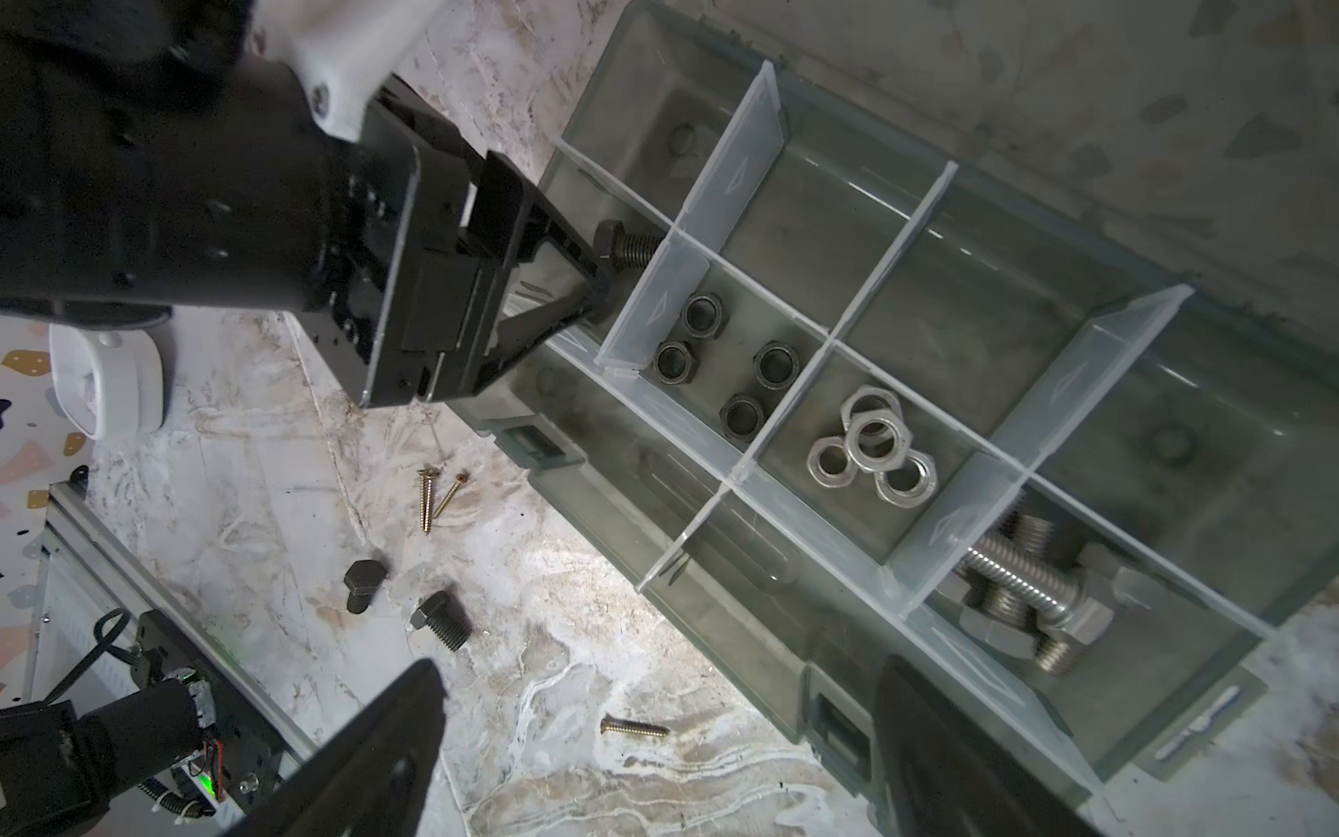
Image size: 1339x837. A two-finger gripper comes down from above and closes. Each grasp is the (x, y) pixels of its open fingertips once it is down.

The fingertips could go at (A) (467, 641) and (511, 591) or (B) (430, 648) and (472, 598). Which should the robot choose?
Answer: B

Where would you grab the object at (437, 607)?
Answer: [[425, 629], [463, 594]]

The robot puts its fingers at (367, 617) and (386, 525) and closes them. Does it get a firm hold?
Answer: No

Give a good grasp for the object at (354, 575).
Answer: [[361, 555], [388, 594]]

